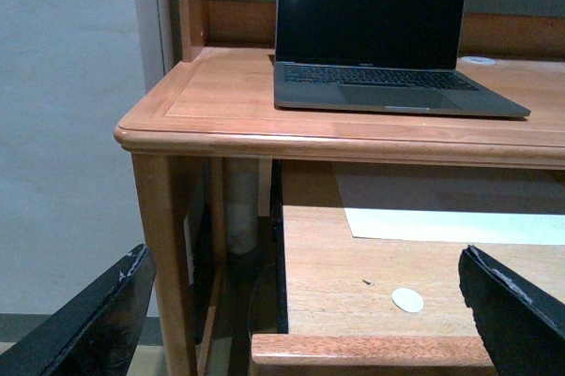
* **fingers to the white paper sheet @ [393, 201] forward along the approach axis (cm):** 27
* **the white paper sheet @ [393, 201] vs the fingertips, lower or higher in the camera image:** higher
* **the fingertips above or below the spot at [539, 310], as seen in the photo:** above
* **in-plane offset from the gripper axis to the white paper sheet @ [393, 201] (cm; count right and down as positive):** 12, 15
